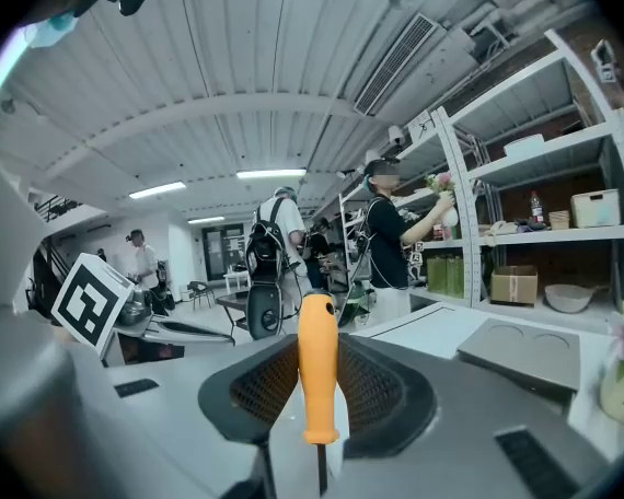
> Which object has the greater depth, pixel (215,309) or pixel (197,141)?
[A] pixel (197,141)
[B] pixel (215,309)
[B] pixel (215,309)
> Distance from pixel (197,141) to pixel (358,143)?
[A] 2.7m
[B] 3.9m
[A] 2.7m
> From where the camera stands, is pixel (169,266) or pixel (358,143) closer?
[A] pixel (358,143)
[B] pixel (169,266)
[A] pixel (358,143)
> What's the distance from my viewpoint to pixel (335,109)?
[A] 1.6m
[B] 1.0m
[A] 1.6m
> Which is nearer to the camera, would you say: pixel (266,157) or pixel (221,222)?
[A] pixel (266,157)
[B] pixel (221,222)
[A] pixel (266,157)
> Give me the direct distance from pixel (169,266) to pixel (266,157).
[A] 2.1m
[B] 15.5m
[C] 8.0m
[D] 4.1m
[D] 4.1m
